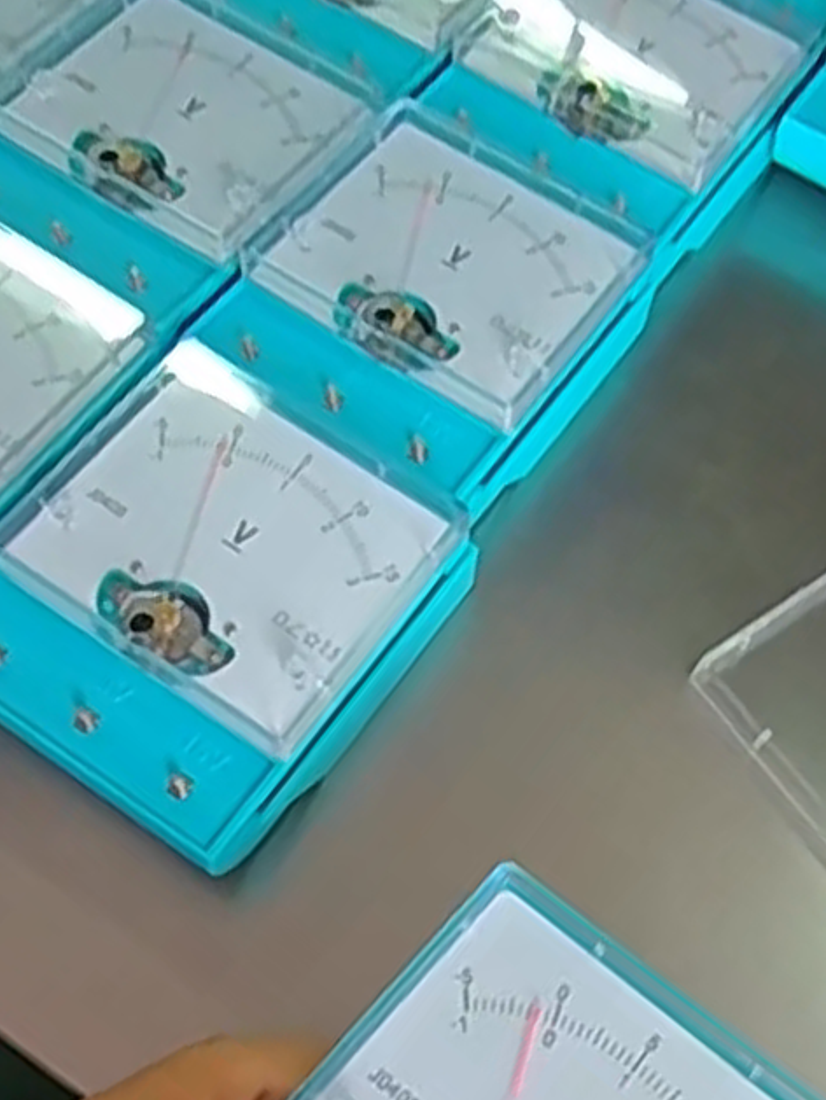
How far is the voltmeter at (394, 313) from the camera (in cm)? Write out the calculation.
Endpoints: (316, 196), (596, 388)
Real span ~ 10.5 cm
Span in the image = sqrt((596 - 316)**2 + (388 - 196)**2) = 340 px
Focal length ~ 1190 px
Depth = focal length * real span / span in the image = 1190 * 10.5 / 340 = 36.8 cm
